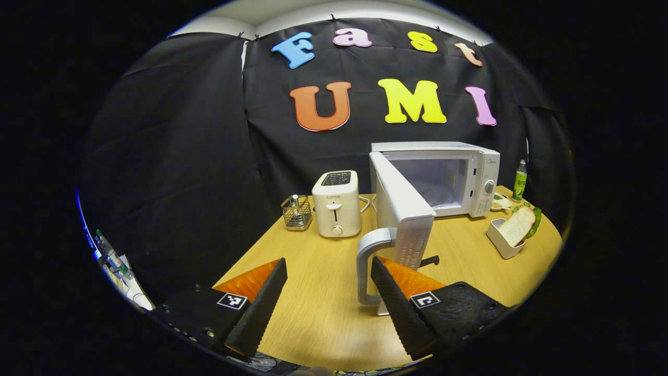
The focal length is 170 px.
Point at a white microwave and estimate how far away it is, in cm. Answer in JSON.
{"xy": [449, 168], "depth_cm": 47.7}
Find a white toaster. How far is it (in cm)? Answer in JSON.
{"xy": [335, 192], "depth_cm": 39.3}
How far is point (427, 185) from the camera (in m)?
0.549
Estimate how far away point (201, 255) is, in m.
0.520
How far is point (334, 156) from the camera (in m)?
0.751
